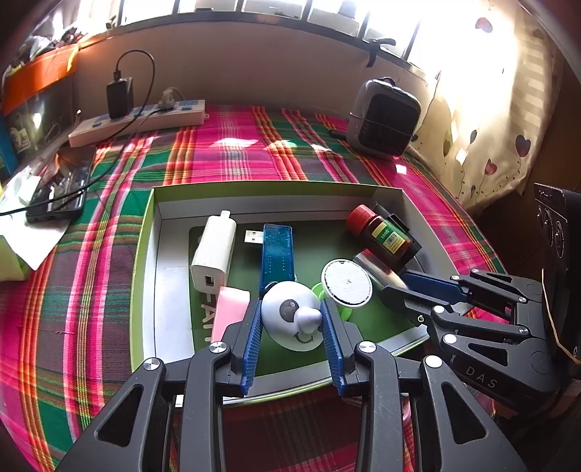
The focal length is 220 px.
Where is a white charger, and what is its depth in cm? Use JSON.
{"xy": [212, 257], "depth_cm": 11.9}
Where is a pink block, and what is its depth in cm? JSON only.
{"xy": [232, 300], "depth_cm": 11.9}
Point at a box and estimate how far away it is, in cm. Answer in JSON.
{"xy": [164, 330], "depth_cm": 11.6}
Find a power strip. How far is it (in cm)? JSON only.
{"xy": [188, 112], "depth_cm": 27.7}
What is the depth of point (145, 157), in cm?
22.2
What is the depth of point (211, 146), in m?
0.26
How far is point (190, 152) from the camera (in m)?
0.24
